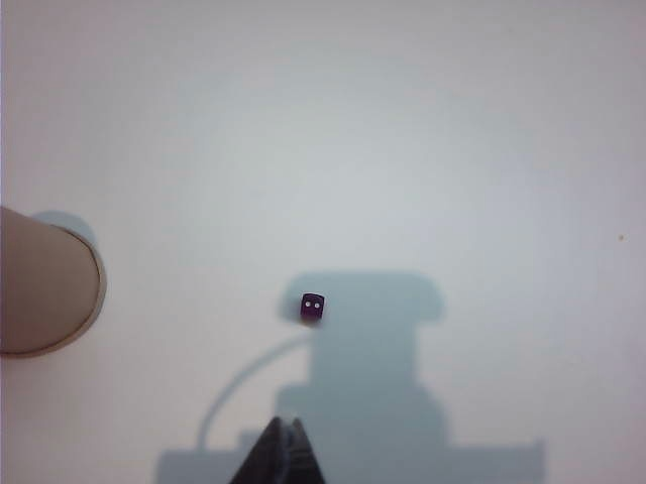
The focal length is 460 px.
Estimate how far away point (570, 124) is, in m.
0.296
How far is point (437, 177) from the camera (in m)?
0.283
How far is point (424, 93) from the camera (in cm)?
30.0
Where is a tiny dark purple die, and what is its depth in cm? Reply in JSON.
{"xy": [313, 303], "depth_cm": 24.6}
